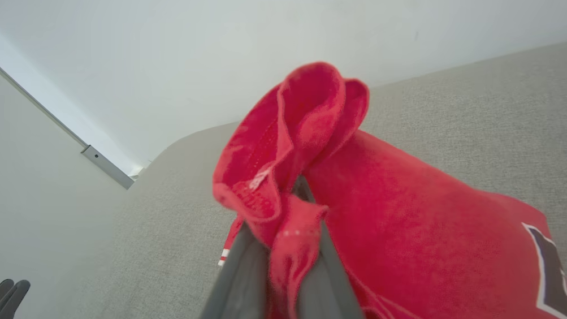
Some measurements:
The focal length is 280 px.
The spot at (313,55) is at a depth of 0.571 metres.
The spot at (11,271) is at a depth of 0.819 metres.
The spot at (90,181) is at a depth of 1.078 metres.
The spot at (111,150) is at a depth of 1.149 metres.
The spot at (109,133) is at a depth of 1.089 metres.
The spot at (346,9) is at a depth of 0.487 metres.
